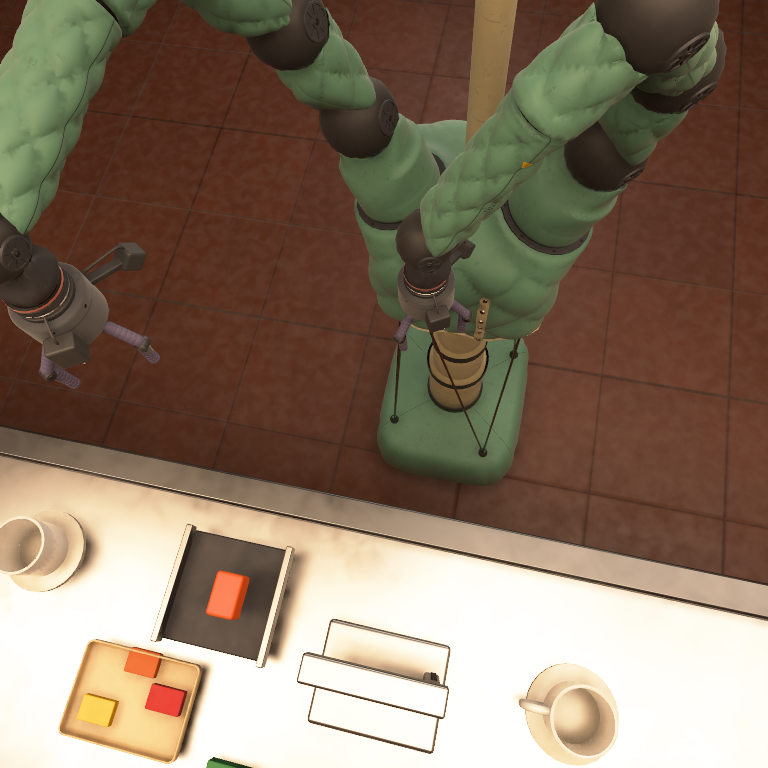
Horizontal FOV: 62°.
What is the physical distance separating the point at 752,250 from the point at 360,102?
2.03 metres

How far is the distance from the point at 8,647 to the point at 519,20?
2.98 meters

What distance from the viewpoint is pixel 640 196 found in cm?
245.1

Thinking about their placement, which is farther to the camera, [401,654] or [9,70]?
[401,654]

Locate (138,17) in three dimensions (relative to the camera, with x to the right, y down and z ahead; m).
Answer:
(-0.233, -0.348, 0.601)

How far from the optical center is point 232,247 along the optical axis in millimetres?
2497

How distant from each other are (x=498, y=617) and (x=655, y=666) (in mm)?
229

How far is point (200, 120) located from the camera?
8.971 ft

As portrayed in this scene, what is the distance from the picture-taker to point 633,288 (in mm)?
2317

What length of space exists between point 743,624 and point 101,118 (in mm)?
2975

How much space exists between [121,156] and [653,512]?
250.8 centimetres

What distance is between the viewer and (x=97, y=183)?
2.65m

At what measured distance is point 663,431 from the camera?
2.12m

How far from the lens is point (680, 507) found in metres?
2.04

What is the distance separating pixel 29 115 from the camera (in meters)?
0.54

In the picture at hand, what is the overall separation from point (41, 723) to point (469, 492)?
4.634ft

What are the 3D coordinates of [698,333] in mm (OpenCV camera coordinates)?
(1113, -179, 2239)

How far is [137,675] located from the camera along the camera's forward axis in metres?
0.94

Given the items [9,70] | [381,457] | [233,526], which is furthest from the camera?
[381,457]

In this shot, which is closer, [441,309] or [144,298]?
[441,309]

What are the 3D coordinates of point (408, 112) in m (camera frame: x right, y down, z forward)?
(0.104, -1.147, 2.673)

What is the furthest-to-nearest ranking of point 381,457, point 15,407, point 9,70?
point 15,407 → point 381,457 → point 9,70

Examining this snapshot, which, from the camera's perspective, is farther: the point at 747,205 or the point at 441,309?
the point at 747,205
